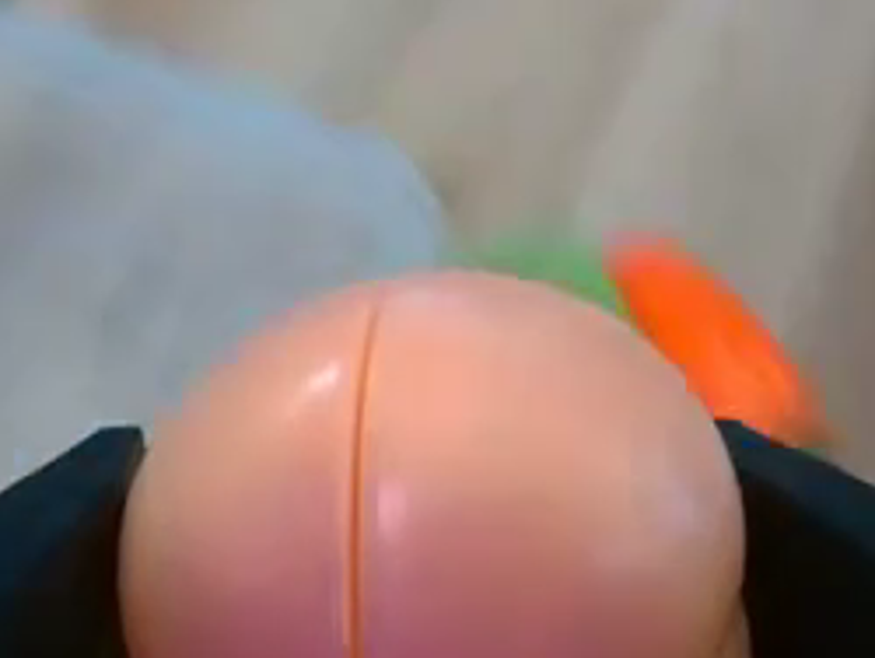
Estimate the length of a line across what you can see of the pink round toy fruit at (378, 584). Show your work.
Actual size ~ 4.4 cm
Edge pixels: (124, 584), (736, 584)
Apparent size = 736 - 124 = 612 px
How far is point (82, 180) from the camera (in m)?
0.35
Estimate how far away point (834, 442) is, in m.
0.29
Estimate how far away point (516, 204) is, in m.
0.34
